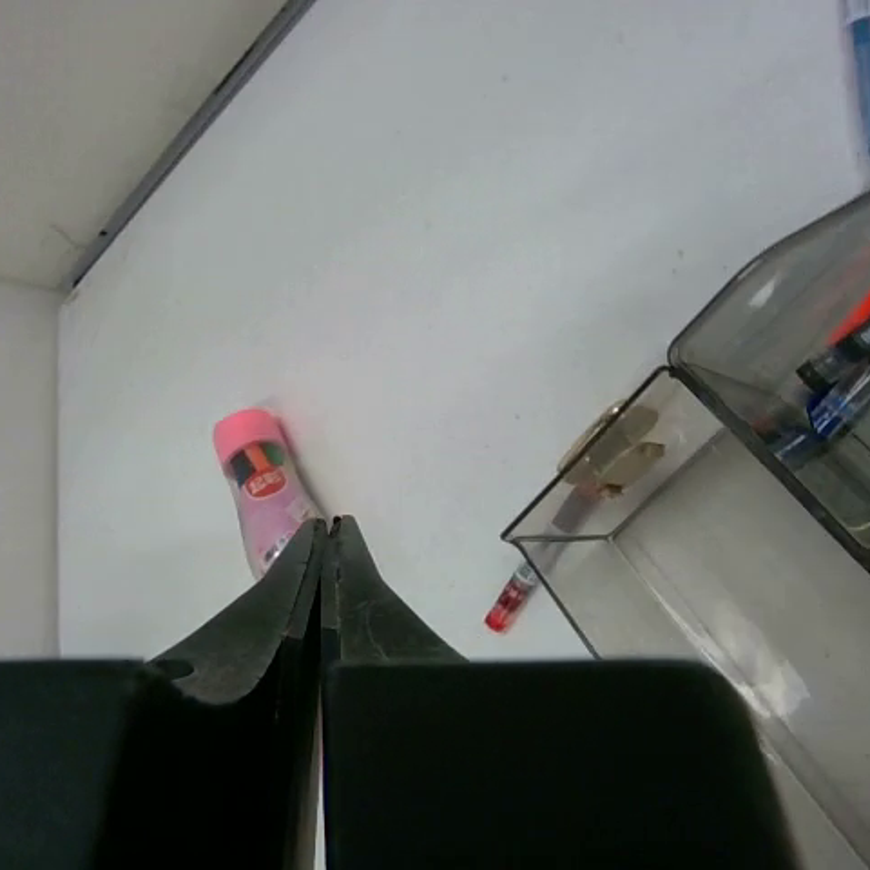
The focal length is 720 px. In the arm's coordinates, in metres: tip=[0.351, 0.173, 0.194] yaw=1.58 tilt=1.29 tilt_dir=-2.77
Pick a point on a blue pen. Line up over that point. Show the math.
Blue pen: at (863, 64)
Where the gripper would land: (709, 560)
Offset right in the image ≈ 0.071 m
Offset up in the image ≈ 0.153 m
Image right, in the arm's axes = (cos(yaw), sin(yaw)) = (cos(1.58), sin(1.58)) = (-0.009, 1.000)
Image up, in the arm's axes = (-sin(yaw), cos(yaw)) = (-1.000, -0.009)
Move = offset right × image right + offset up × image up = 0.071 × (-0.009, 1.000) + 0.153 × (-1.000, -0.009) = (-0.154, 0.070) m
New position = tip + move = (0.351, 0.173) + (-0.154, 0.070) = (0.197, 0.243) m
Distance to move = √((-0.154)² + 0.070²) = 0.169 m
Lined up before the move (within 0.02 m)? 0.169 ≥ 0.02, so no
